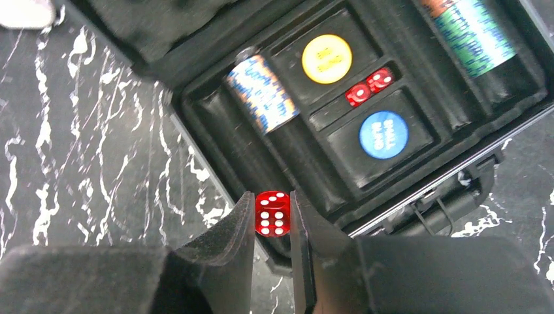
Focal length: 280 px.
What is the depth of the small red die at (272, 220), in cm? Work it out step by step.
True span ≈ 2.3 cm
Edge pixels: (272, 191), (272, 237)
Span in the image = 237 − 191 = 46 px
Distance = focal length × true span ÷ span in the image = 280 × 2.3 ÷ 46 = 14.0 cm
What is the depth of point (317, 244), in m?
0.077
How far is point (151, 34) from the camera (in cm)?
23.9
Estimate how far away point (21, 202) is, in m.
0.326
